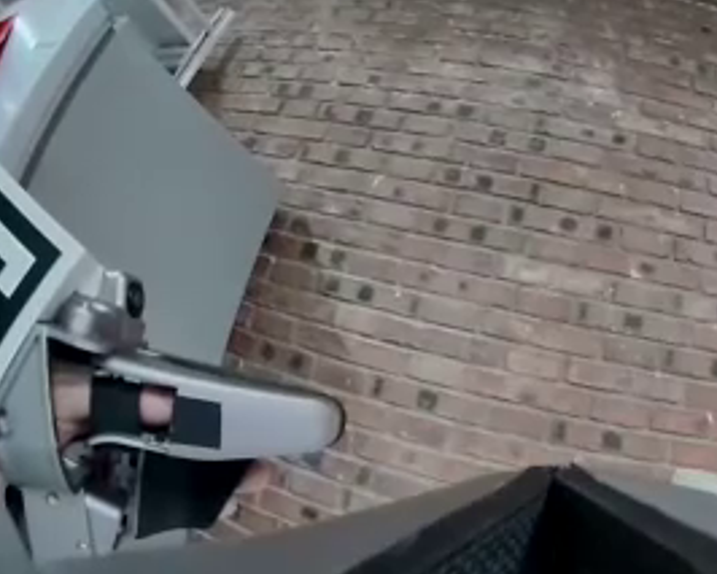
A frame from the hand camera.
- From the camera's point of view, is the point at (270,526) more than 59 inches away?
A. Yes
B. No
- B
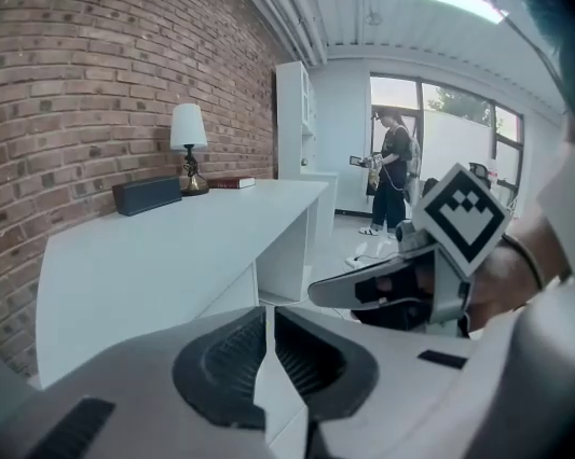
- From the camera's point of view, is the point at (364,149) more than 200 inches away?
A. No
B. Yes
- A
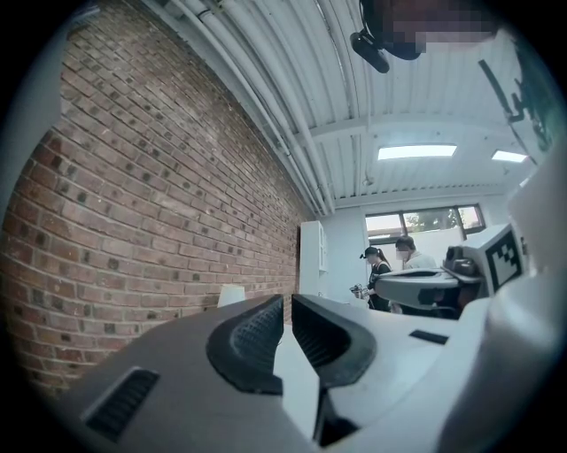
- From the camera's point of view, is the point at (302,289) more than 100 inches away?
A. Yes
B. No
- B
